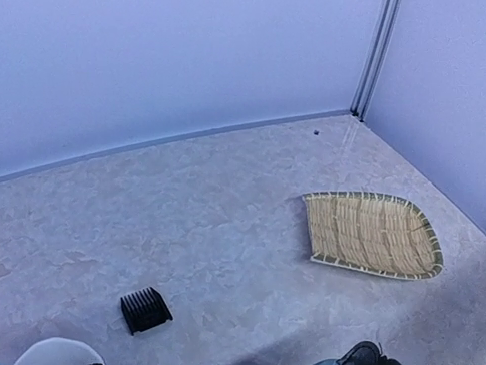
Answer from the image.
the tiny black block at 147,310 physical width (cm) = 5
